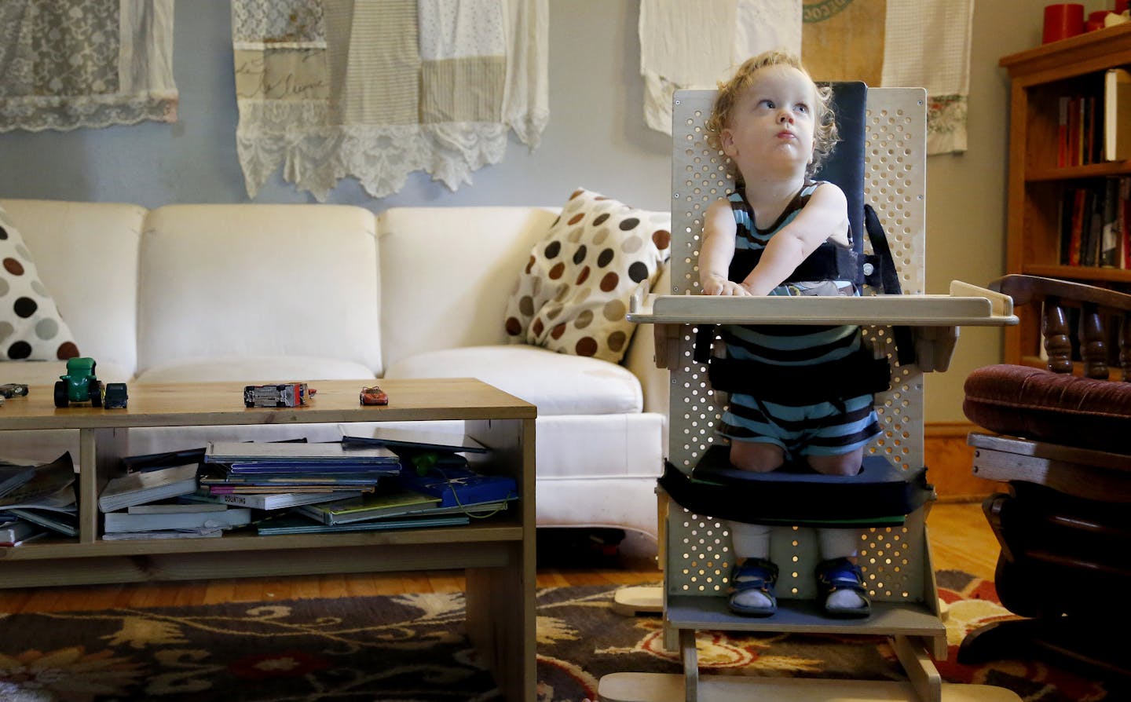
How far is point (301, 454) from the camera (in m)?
1.48
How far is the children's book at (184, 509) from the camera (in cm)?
143.8
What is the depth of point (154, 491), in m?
1.45
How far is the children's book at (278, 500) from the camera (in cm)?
145.3
